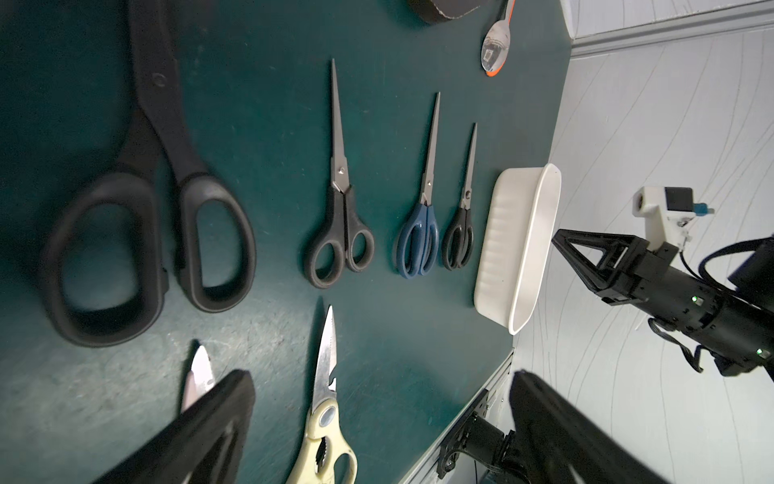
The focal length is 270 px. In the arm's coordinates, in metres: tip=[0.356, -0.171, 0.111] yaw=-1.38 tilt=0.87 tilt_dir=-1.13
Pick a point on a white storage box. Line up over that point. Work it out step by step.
White storage box: pixel (525, 197)
Spot straight below the gripper: (253, 292)
Gap right in the image ~ 0.346 m
Gap up in the image ~ 0.017 m
Image right, in the arm's axes = (cos(yaw), sin(yaw)) = (cos(-1.38), sin(-1.38)) = (0.190, -0.982)
Image up, in the arm's axes = (-sin(yaw), cos(yaw)) = (0.982, 0.190)
Move = gap right * image right + gap up * image up = 0.346 * (0.190, -0.982) + 0.017 * (0.982, 0.190) = (0.082, -0.337) m
Target = tip + move = (0.356, -0.171) + (0.082, -0.337) = (0.438, -0.508) m
Distance to move = sqrt(0.082**2 + (-0.337)**2) = 0.347 m
Lined up already (within 0.02 m)? 0.347 >= 0.02, so no
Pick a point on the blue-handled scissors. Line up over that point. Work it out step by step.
Blue-handled scissors: pixel (417, 239)
Spot straight below the gripper: (253, 292)
Gap right in the image ~ 0.155 m
Gap up in the image ~ -0.003 m
Image right, in the arm's axes = (cos(yaw), sin(yaw)) = (cos(-1.38), sin(-1.38)) = (0.190, -0.982)
Image up, in the arm's axes = (-sin(yaw), cos(yaw)) = (0.982, 0.190)
Move = gap right * image right + gap up * image up = 0.155 * (0.190, -0.982) + (-0.003) * (0.982, 0.190) = (0.027, -0.153) m
Target = tip + move = (0.356, -0.171) + (0.027, -0.153) = (0.383, -0.324) m
Distance to move = sqrt(0.027**2 + (-0.153)**2) = 0.155 m
Lined up already (within 0.02 m)? 0.155 >= 0.02, so no
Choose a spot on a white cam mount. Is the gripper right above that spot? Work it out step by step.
White cam mount: pixel (665, 205)
Spot straight below the gripper: (253, 292)
Gap right in the image ~ 0.396 m
Gap up in the image ~ 0.015 m
Image right, in the arm's axes = (cos(yaw), sin(yaw)) = (cos(-1.38), sin(-1.38)) = (0.190, -0.982)
Image up, in the arm's axes = (-sin(yaw), cos(yaw)) = (0.982, 0.190)
Move = gap right * image right + gap up * image up = 0.396 * (0.190, -0.982) + 0.015 * (0.982, 0.190) = (0.090, -0.386) m
Target = tip + move = (0.356, -0.171) + (0.090, -0.386) = (0.446, -0.557) m
Distance to move = sqrt(0.090**2 + (-0.386)**2) = 0.396 m
Lined up (within 0.02 m)? 0.396 >= 0.02, so no
